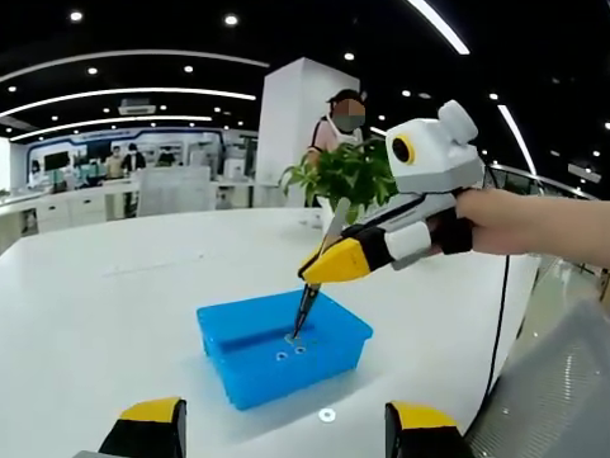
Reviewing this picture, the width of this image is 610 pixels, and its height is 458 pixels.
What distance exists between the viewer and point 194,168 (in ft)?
5.416

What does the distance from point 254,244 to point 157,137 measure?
15.476 feet

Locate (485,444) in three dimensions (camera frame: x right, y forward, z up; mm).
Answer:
(193, 158, -205)

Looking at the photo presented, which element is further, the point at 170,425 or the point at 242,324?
the point at 242,324

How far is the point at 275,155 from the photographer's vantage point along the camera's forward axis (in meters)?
3.295

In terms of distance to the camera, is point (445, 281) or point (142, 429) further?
point (445, 281)

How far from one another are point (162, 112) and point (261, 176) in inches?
103.61

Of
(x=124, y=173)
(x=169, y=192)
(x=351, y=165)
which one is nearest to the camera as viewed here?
(x=351, y=165)

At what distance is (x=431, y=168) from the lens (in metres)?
0.195

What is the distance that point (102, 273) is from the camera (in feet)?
1.433

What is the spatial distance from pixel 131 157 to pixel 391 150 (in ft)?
17.129

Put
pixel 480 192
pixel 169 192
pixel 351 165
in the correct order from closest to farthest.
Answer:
1. pixel 480 192
2. pixel 351 165
3. pixel 169 192

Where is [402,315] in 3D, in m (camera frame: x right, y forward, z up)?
(0.171, 0.422, -0.143)

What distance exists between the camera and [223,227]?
87.4cm

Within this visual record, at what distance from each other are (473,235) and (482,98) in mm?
3954

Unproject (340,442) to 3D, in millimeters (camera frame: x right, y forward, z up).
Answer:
(35, 178, -183)

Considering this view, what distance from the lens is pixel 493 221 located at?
18.8cm

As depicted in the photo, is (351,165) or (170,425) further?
(351,165)

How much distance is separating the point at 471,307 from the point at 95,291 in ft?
2.446

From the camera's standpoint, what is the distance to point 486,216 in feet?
0.622

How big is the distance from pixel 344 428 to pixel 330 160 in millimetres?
702

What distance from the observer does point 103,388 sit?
0.182 meters

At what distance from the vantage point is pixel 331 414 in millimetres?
211
